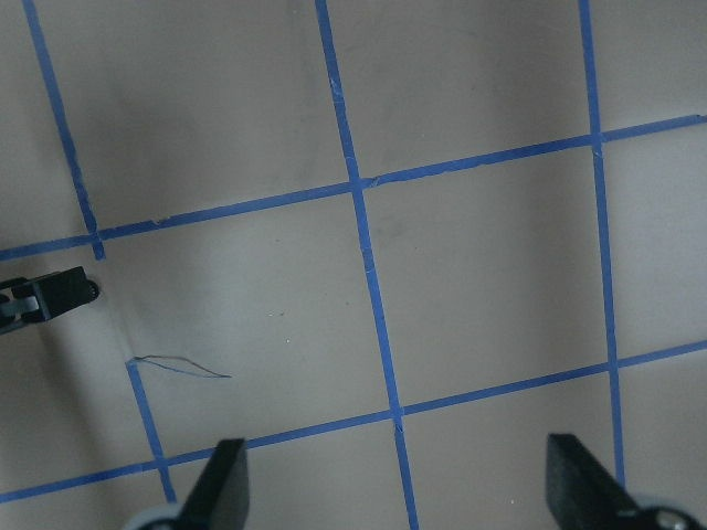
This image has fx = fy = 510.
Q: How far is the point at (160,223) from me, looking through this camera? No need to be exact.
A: 477 mm
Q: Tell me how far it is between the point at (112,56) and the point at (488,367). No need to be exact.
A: 463 mm
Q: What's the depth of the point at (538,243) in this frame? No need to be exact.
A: 515 mm
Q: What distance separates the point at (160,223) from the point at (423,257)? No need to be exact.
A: 252 mm
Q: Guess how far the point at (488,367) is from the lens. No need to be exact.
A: 538 mm
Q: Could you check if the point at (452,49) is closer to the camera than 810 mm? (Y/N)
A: Y
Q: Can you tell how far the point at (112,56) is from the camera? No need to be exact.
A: 445 mm
